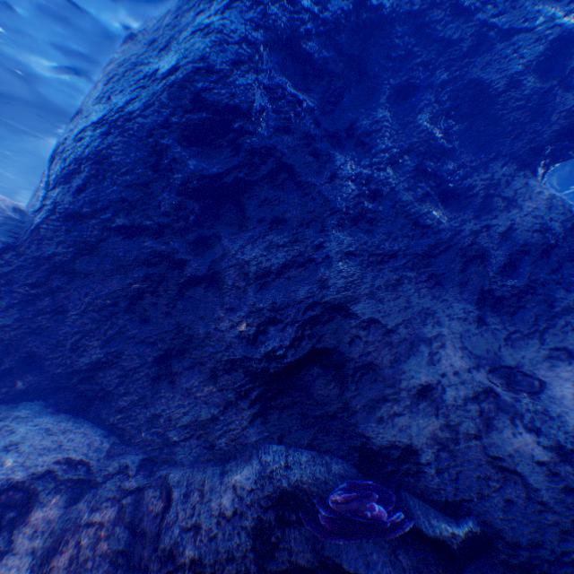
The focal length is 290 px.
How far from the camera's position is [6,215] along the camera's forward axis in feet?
14.7

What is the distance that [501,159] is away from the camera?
4.59 metres

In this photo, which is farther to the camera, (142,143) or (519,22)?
(519,22)

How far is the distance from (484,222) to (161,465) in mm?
5661

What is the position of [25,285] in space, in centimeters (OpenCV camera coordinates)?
(-350, -2, 385)

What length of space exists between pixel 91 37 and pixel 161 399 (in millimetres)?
8449

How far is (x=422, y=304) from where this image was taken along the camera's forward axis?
13.9ft

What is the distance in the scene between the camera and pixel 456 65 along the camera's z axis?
4.60 meters

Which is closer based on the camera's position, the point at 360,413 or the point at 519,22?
the point at 360,413

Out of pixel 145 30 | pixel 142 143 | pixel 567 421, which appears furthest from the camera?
pixel 145 30

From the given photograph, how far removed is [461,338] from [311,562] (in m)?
3.19

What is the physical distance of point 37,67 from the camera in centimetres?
743

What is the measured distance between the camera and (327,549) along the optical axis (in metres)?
3.00

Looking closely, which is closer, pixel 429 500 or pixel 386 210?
pixel 429 500

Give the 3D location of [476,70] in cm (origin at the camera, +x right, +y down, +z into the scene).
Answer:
(301, -344, 455)

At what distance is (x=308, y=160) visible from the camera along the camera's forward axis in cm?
432

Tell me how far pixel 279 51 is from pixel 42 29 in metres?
6.45

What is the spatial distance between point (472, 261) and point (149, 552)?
5435 mm

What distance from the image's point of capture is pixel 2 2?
598 centimetres

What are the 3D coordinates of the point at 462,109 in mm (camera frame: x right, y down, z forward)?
(2914, -2944, 4770)

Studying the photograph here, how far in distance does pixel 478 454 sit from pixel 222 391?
2966mm

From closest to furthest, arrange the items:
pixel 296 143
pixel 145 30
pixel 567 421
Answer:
pixel 567 421 < pixel 296 143 < pixel 145 30

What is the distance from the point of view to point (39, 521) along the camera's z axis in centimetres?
303
